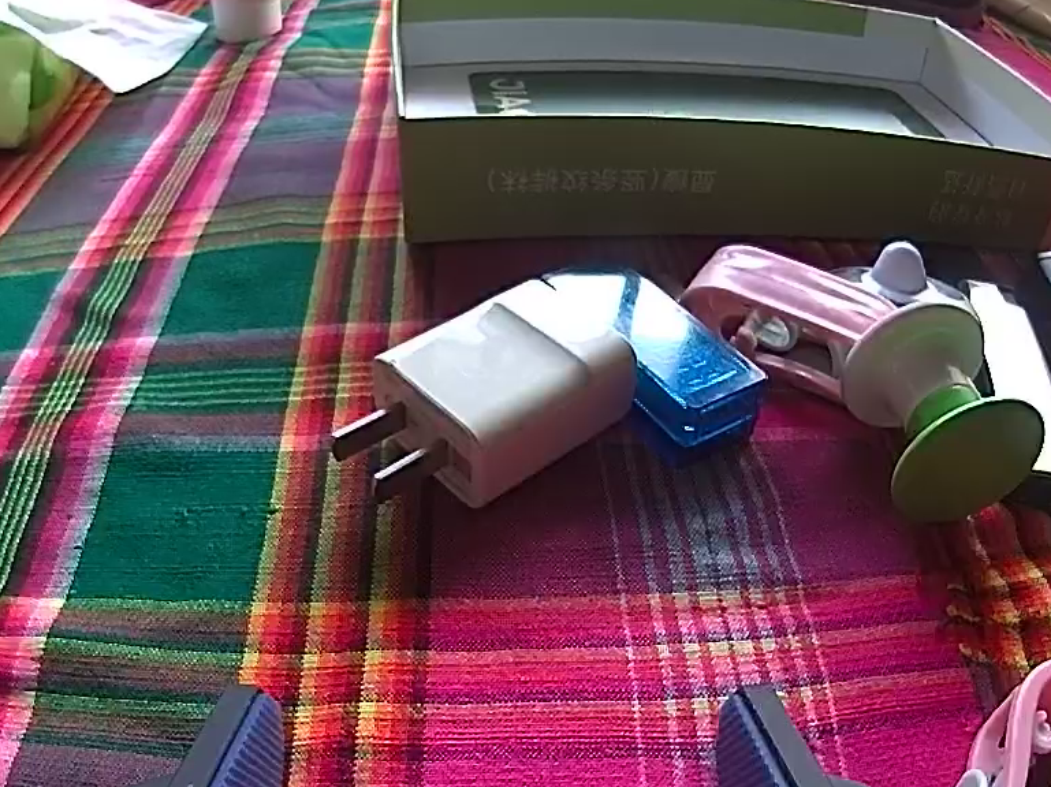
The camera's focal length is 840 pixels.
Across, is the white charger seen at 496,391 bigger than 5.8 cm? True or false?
false
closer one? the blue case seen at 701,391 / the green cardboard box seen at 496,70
the blue case
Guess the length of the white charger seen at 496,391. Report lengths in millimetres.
47 mm
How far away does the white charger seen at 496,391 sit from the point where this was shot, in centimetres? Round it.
15 cm
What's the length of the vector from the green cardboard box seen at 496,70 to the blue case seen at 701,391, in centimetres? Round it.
21 cm
